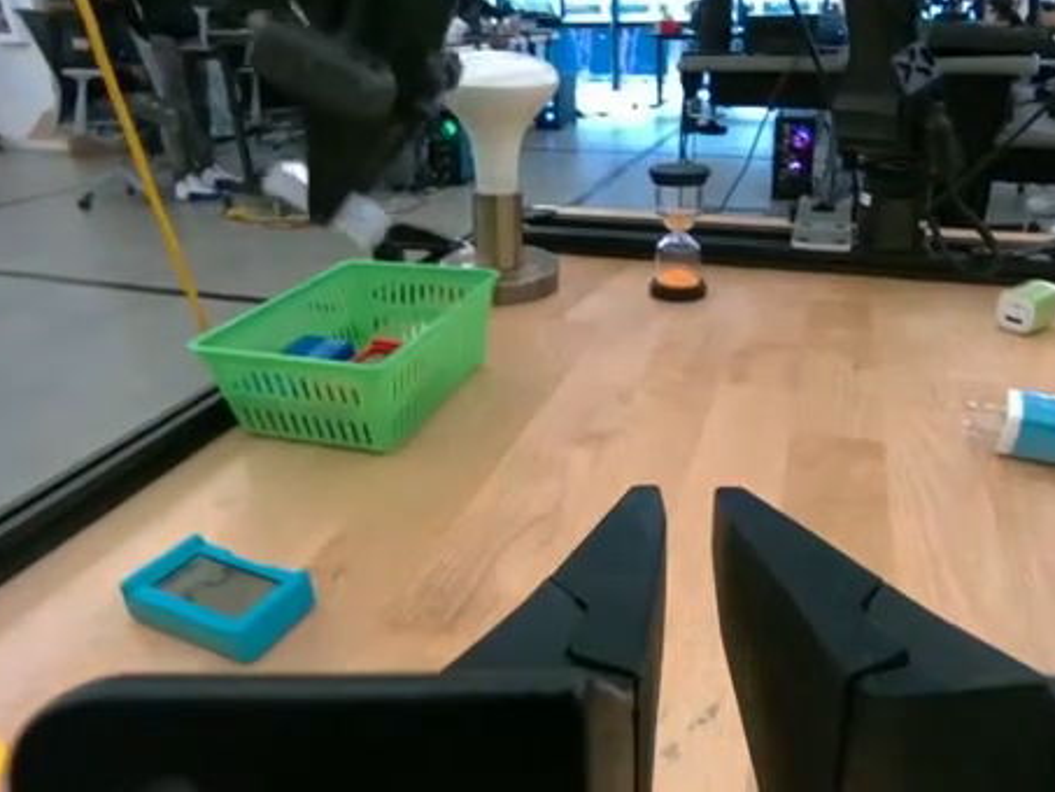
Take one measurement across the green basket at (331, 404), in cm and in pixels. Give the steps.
Actual span ≈ 15.2 cm
Edge pixels: (192, 344), (478, 363)
Apparent span = √((478 - 192)² + (363 - 344)²) = 287 px
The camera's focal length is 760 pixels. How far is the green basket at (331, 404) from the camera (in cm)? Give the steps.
Depth = focal length × actual span / apparent span = 760 × 15.2 / 287 = 40.3 cm
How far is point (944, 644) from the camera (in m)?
0.063
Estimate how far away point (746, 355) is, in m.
0.488
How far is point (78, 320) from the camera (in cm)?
284.4
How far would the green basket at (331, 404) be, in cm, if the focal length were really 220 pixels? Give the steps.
Depth = focal length × actual span / apparent span = 220 × 15.2 / 287 = 11.7 cm
